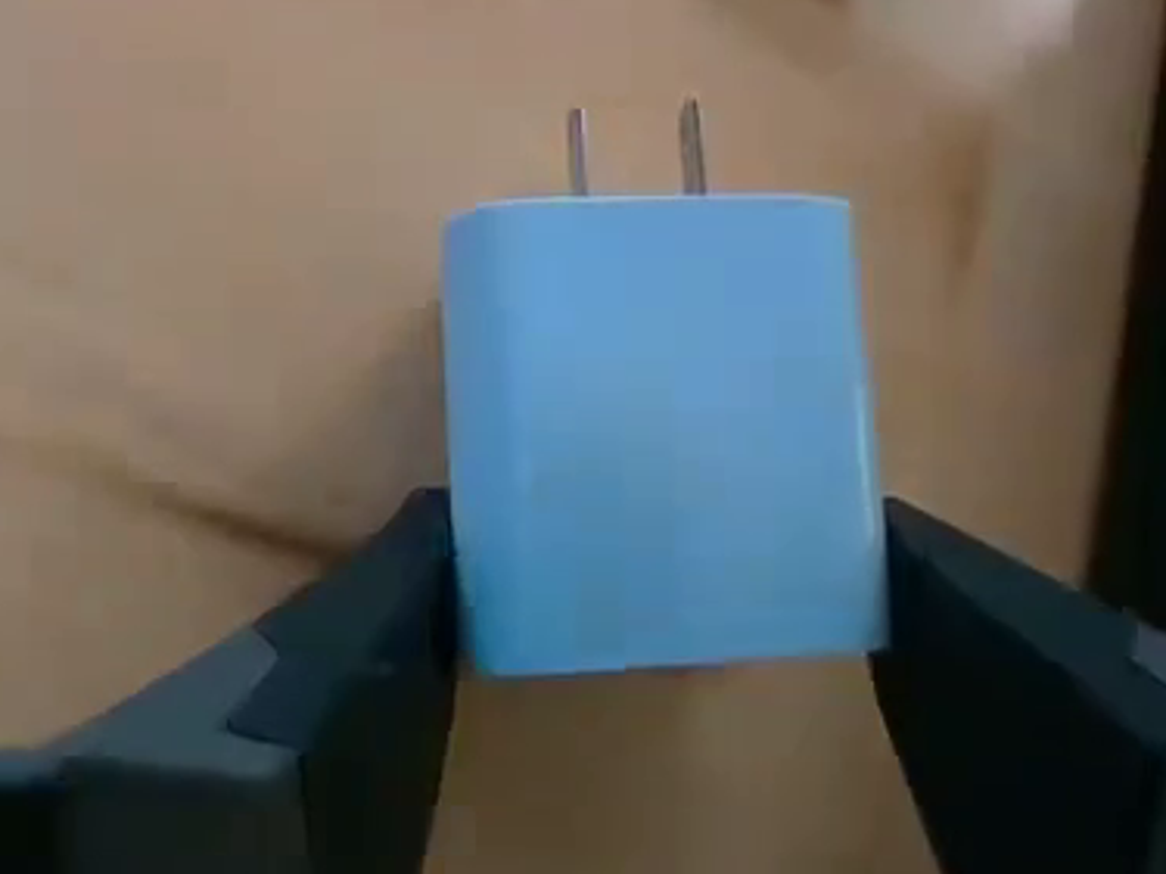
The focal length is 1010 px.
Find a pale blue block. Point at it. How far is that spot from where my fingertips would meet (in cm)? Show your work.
Where the fingertips would meet: pixel (670, 547), depth ≈ 10.9 cm
Pale blue block: pixel (654, 340), depth ≈ 8.7 cm
Forward = object depth − fingertip depth = 8.7 − 10.9 = -2.2 cm
Right of the fingertips ≈ -0.4 cm
Down from the fingertips ≈ -2.1 cm
Distance = √(forward² + right² + down²) = √((-2.2)² + (-0.4)² + (-2.1)²) = 3.1 cm
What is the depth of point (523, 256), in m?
0.087
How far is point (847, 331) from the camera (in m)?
0.090
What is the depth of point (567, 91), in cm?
12.1
